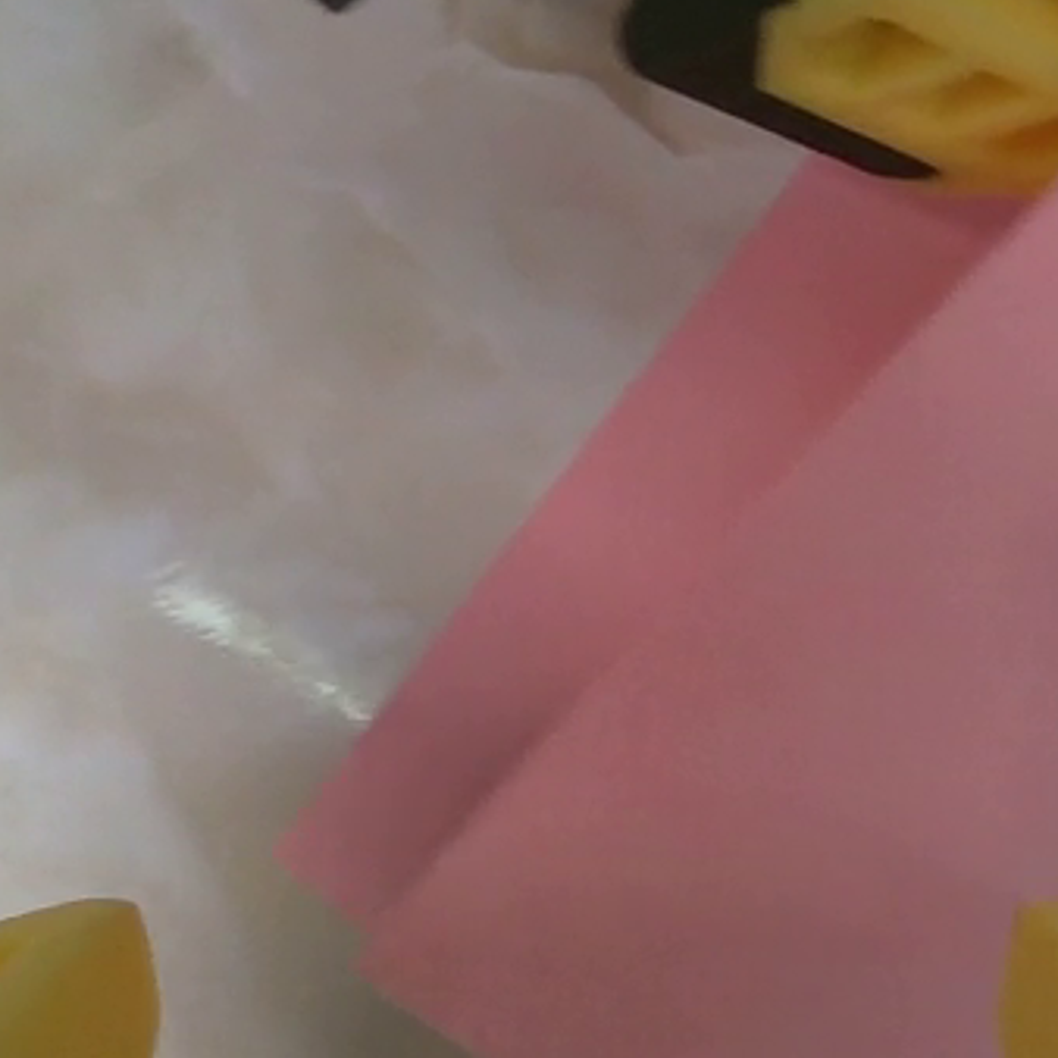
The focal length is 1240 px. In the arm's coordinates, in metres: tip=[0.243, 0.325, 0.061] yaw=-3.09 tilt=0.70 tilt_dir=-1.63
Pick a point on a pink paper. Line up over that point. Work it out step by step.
Pink paper: at (856, 255)
Where the gripper would land: (537, 905)
Offset right in the image: about 0.042 m
Offset up in the image: about 0.082 m
Image right, in the arm's axes = (cos(yaw), sin(yaw)) = (cos(-3.09), sin(-3.09)) = (-0.999, -0.052)
Image up, in the arm's axes = (-sin(yaw), cos(yaw)) = (0.052, -0.999)
Move = offset right * image right + offset up * image up = 0.042 * (-0.999, -0.052) + 0.082 * (0.052, -0.999) = (-0.038, -0.084) m
Target = tip + move = (0.243, 0.325) + (-0.038, -0.084) = (0.205, 0.241) m
Distance to move = sqrt((-0.038)^2 + (-0.084)^2) = 0.092 m
Lined up already (within 0.02 m)? 0.092 >= 0.02, so no
